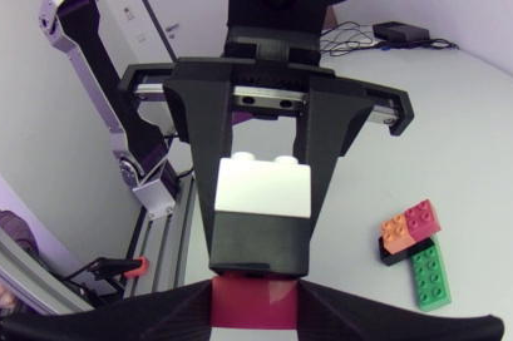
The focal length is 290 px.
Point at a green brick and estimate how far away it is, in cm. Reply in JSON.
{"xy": [429, 276], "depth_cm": 25.2}
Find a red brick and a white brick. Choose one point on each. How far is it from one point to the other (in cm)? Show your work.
Red brick: at (253, 302), depth: about 10.0 cm
White brick: at (266, 188), depth: about 9.5 cm
Difference across the image: about 4.1 cm
Depth difference = 10.0 - 9.5 = 0.5 cm
Distance = sqrt(difference across the image^2 + depth difference^2) = sqrt(4.1^2 + 0.5^2) = 4.1 cm
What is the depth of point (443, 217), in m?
0.316
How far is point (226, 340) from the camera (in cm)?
31.0
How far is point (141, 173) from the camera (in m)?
0.423
